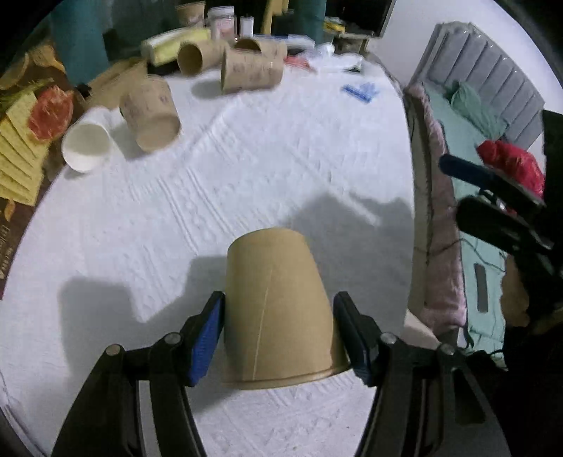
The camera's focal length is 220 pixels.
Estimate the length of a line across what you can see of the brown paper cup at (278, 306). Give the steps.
True size ≈ 5.0 cm
Opposite edges: (225, 317), (327, 297)
Size in pixels = √((327 − 225)² + (317 − 297)²) = 104 px
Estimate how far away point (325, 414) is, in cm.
12.7
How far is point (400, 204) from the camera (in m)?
0.216
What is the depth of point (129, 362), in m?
0.061
